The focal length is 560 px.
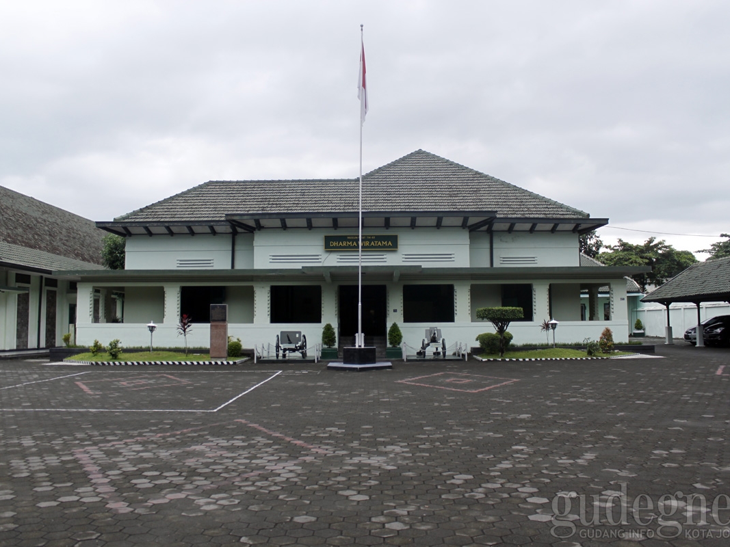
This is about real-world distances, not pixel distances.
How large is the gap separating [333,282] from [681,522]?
18.6 metres

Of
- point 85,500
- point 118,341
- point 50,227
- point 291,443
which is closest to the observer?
point 85,500

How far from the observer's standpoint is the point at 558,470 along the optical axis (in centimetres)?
572

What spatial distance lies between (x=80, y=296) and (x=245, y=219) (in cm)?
747

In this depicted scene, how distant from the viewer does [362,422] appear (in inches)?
328

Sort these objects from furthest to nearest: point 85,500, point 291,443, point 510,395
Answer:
point 510,395, point 291,443, point 85,500

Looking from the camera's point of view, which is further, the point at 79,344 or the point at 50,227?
the point at 50,227

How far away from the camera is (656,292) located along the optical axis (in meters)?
31.3

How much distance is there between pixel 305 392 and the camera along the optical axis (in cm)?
1178

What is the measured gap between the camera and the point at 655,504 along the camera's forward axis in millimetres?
4658

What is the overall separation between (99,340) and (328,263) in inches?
387

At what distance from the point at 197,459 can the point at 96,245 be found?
31301mm

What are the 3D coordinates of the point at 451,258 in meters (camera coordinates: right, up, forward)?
(3.66, 0.66, 23.88)

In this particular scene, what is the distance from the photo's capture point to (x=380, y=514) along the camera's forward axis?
175 inches

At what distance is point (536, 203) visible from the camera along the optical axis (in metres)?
25.4

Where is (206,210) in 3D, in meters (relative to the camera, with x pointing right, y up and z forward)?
(-7.20, 2.87, 25.12)

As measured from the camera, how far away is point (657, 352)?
23233mm

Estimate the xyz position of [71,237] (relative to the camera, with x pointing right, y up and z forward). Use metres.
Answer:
(-16.62, 2.04, 31.16)

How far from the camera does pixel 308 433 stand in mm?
7587

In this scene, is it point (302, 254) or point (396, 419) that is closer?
point (396, 419)

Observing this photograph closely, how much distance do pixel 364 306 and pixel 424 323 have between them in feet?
11.0

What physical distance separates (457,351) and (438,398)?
10982 millimetres
